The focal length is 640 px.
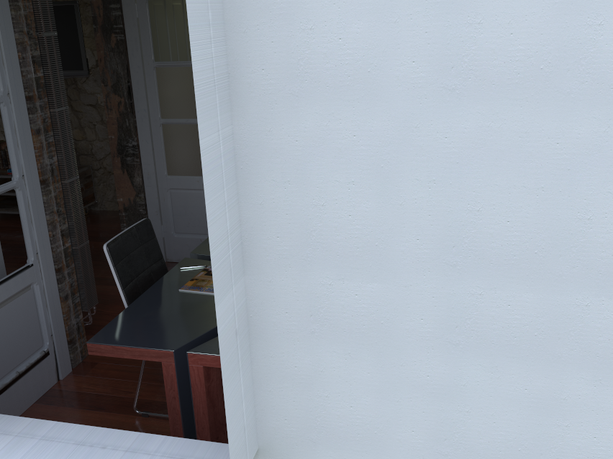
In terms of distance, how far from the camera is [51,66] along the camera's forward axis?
3367 millimetres

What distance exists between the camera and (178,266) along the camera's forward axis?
3.43 meters

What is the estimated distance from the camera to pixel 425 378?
175 centimetres

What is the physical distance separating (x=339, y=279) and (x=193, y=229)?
3562 mm

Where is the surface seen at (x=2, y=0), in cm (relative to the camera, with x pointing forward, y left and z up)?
(304, 146, 110)

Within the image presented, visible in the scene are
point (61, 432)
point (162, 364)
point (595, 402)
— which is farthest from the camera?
point (162, 364)

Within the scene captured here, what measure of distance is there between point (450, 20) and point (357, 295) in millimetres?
741

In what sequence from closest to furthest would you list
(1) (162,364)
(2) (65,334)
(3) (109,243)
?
(1) (162,364)
(3) (109,243)
(2) (65,334)

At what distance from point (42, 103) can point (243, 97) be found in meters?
2.18

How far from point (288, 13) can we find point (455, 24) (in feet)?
1.30

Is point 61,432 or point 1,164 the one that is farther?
point 1,164

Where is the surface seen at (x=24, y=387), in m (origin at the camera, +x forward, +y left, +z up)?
(3.39, 1.46, -0.82)

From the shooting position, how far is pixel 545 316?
1601 mm

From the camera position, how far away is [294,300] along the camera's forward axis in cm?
177

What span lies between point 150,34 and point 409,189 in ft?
12.0

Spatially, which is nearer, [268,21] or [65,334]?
[268,21]

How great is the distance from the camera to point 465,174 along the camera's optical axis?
5.03ft

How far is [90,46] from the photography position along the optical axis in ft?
20.2

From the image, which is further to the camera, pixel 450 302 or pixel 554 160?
pixel 450 302

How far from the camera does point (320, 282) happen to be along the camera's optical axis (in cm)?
173

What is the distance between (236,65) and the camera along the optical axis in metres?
1.59

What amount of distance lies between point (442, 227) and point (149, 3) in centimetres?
374

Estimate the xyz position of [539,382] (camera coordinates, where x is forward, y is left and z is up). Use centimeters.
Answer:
(166, -60, -40)
